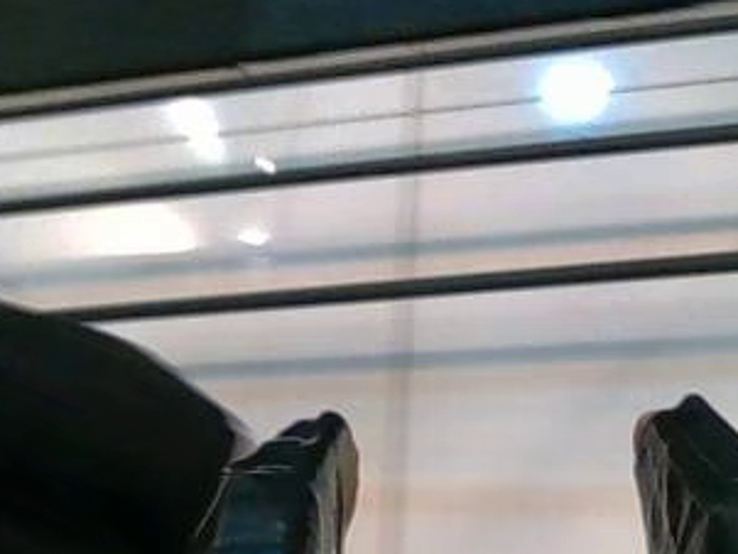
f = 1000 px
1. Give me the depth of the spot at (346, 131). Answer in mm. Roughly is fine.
975 millimetres
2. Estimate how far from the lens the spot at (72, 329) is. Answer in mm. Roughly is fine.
323 millimetres
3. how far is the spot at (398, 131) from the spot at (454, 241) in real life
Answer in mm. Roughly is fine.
142 millimetres
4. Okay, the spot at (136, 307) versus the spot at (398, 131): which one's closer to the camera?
The spot at (136, 307)
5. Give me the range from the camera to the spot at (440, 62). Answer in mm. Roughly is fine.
823 millimetres
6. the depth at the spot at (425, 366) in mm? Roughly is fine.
821 millimetres
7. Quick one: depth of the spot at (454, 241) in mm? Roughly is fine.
881 millimetres
